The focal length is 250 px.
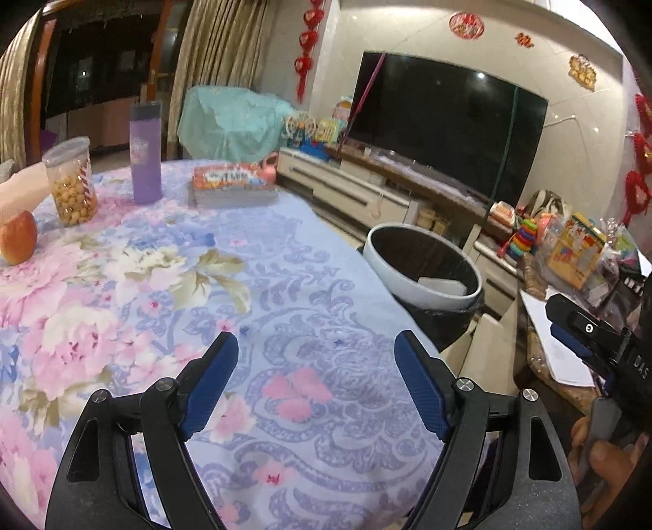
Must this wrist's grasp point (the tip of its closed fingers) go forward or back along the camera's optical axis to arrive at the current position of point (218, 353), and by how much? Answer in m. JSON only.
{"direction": "back", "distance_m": 0.041}

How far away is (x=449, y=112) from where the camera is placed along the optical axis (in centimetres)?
103.3

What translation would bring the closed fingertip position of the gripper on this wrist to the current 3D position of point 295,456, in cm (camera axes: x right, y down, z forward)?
(-1.3, 9.7, 1.0)

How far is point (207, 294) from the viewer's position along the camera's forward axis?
0.248 metres

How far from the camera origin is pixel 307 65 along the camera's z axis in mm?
1599

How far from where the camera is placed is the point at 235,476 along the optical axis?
0.118 m

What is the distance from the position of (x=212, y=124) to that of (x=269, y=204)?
65.52 inches

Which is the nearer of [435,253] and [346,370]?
[346,370]

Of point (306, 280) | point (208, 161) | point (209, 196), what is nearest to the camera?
point (306, 280)

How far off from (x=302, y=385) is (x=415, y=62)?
5.459 feet

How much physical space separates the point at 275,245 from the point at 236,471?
277 mm

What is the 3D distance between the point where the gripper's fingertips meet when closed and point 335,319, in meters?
0.131

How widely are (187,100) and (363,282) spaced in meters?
2.488

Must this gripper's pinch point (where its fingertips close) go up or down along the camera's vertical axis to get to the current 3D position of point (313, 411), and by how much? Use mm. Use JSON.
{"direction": "down", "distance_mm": 76}

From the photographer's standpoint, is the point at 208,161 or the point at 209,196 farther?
the point at 208,161

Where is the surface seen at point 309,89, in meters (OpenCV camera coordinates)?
(-0.042, -1.504, 1.730)

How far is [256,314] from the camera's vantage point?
242 mm

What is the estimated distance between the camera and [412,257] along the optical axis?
17.70 inches

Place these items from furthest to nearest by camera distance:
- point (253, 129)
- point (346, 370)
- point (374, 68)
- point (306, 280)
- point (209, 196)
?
point (253, 129), point (374, 68), point (209, 196), point (306, 280), point (346, 370)

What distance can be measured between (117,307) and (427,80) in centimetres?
163.0

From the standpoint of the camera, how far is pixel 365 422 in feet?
0.561

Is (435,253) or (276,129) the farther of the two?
(276,129)

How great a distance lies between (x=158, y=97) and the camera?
1744 mm

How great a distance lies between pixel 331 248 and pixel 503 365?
1.992ft

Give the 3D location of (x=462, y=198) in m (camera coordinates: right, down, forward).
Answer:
(0.772, -0.363, 1.112)

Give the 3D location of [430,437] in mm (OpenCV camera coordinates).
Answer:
(98, 142, 161)

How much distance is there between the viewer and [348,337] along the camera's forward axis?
24.0 cm
